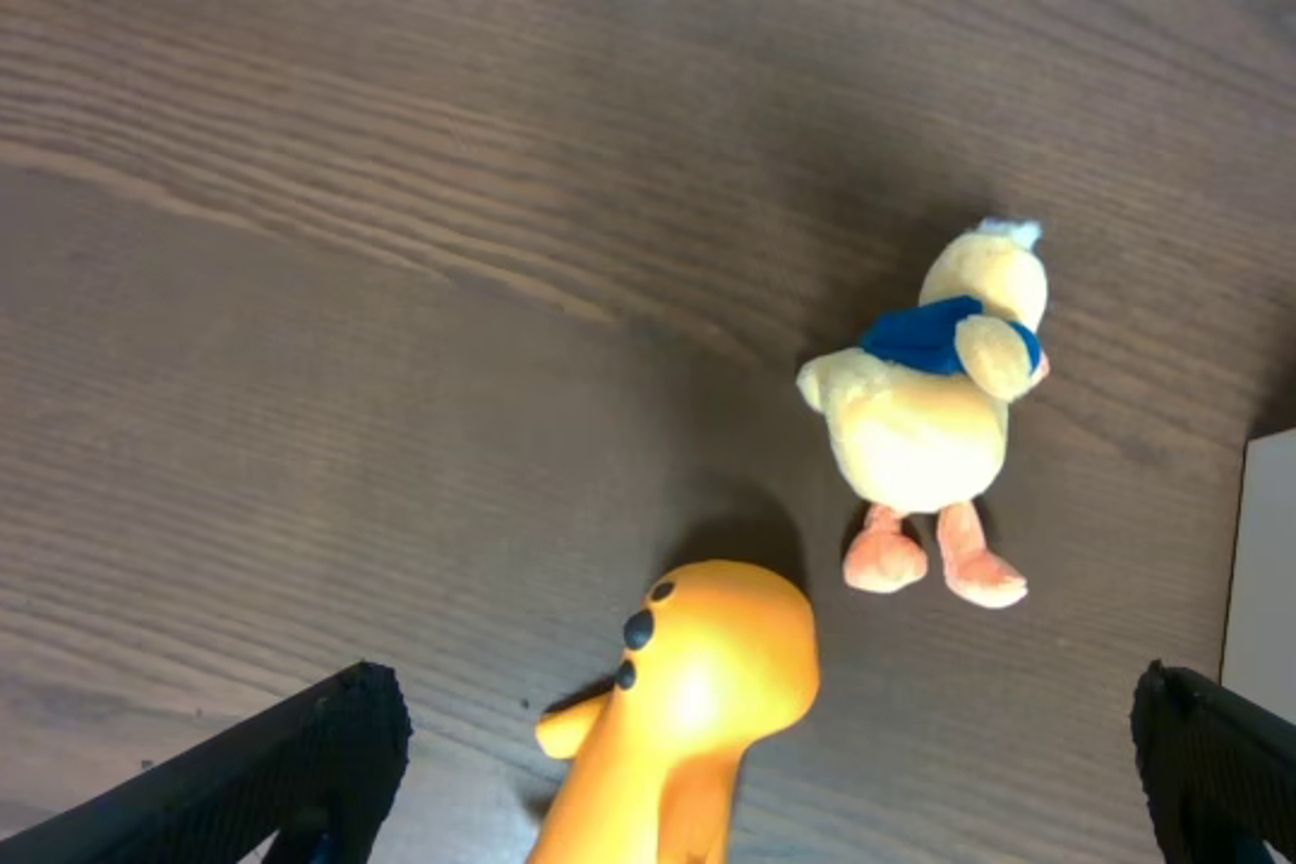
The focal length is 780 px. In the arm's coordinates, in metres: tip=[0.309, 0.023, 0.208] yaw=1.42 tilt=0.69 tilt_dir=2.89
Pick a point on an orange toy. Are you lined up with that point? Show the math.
Orange toy: pixel (716, 687)
Spot straight below the gripper: (715, 650)
Offset right in the image ≈ 0.001 m
Offset up in the image ≈ -0.011 m
Image right, in the arm's axes = (cos(yaw), sin(yaw)) = (cos(1.42), sin(1.42)) = (0.150, 0.989)
Image up, in the arm's axes = (-sin(yaw), cos(yaw)) = (-0.989, 0.150)
Move = offset right * image right + offset up * image up = 0.001 * (0.150, 0.989) + (-0.011) * (-0.989, 0.150) = (0.011, -0.001) m
Target = tip + move = (0.309, 0.023) + (0.011, -0.001) = (0.320, 0.022) m
Length of the move = sqrt(0.011^2 + (-0.001)^2) = 0.011 m
Lined up (within 0.02 m)? 0.011 < 0.02, so yes
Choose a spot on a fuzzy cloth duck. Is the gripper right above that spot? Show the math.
Fuzzy cloth duck: pixel (913, 394)
Spot straight below the gripper: (715, 650)
Offset right in the image ≈ 0.065 m
Offset up in the image ≈ 0.085 m
Image right, in the arm's axes = (cos(yaw), sin(yaw)) = (cos(1.42), sin(1.42)) = (0.150, 0.989)
Image up, in the arm's axes = (-sin(yaw), cos(yaw)) = (-0.989, 0.150)
Move = offset right * image right + offset up * image up = 0.065 * (0.150, 0.989) + 0.085 * (-0.989, 0.150) = (-0.074, 0.077) m
Target = tip + move = (0.309, 0.023) + (-0.074, 0.077) = (0.235, 0.100) m
Length of the move = sqrt((-0.074)^2 + 0.077^2) = 0.107 m
Lined up (within 0.02 m)? 0.107 >= 0.02, so no
